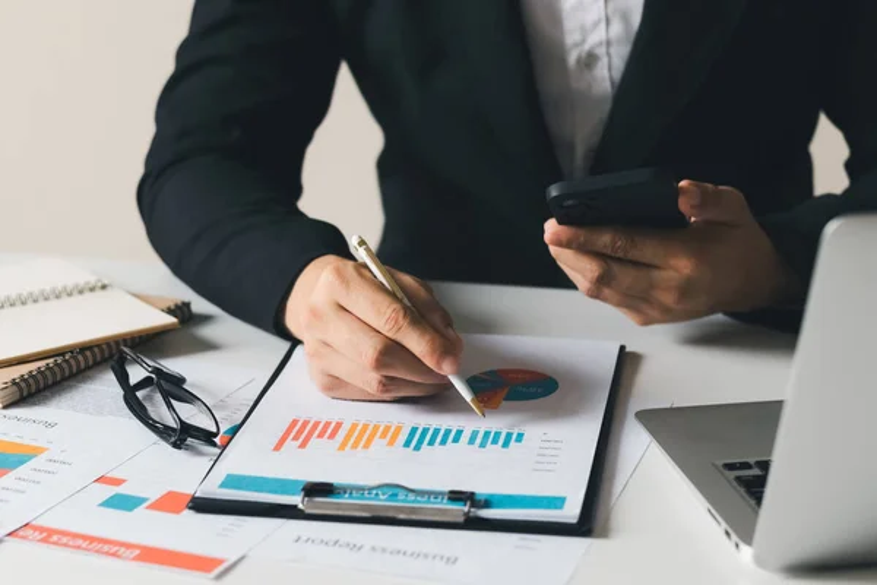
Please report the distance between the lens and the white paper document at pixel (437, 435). 90.5 cm.
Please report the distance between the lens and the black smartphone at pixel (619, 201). 94.6 cm.
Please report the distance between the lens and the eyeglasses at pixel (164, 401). 95.5 cm.
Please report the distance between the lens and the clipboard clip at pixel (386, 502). 82.9 cm.
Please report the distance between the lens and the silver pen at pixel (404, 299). 95.6 cm.
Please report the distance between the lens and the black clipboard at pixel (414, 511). 82.3 cm.
